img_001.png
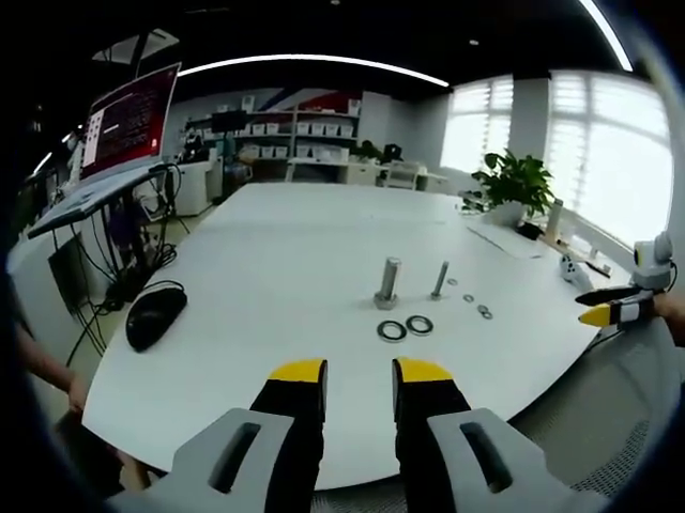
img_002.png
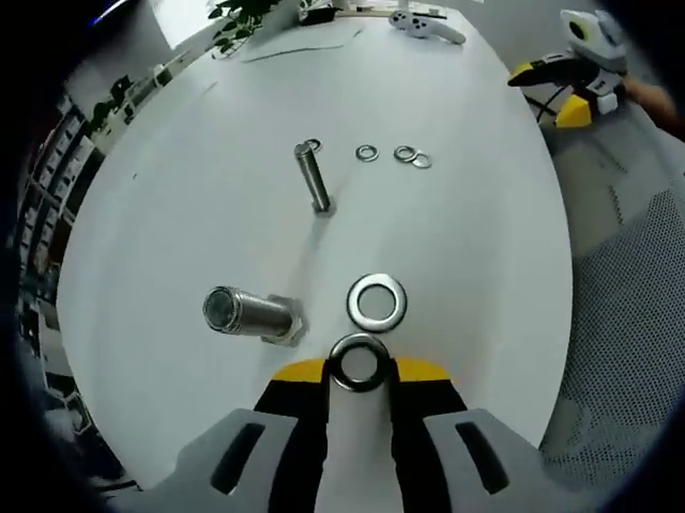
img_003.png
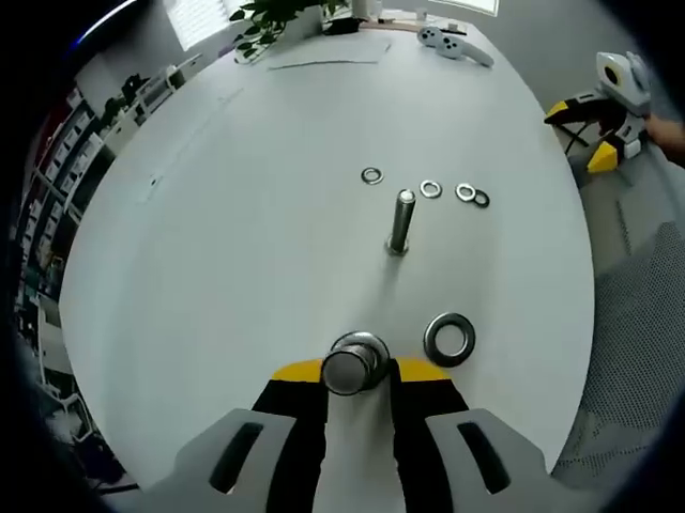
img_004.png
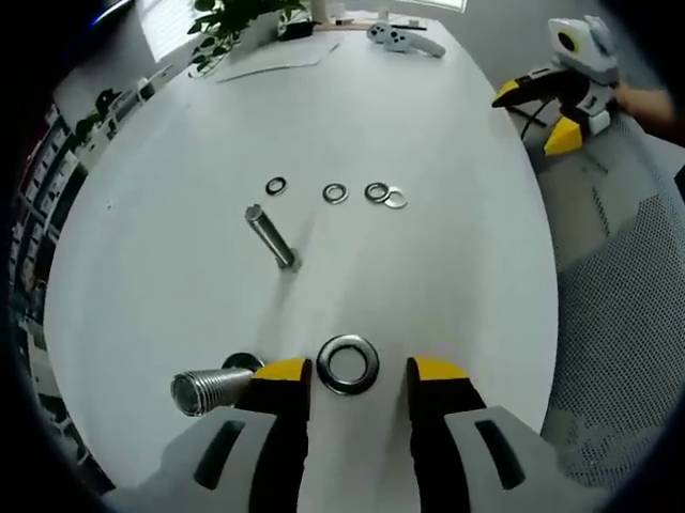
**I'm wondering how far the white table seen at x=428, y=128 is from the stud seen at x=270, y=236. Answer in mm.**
197 millimetres

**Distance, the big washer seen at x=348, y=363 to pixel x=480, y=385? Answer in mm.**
88 millimetres

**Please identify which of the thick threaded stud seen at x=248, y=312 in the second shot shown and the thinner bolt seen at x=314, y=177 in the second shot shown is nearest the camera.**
The thick threaded stud

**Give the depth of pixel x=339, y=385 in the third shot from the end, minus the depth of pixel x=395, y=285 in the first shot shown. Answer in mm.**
-171 millimetres

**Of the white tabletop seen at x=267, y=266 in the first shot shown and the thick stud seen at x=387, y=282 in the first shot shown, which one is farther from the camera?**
The white tabletop

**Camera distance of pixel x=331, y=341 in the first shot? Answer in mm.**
238 millimetres

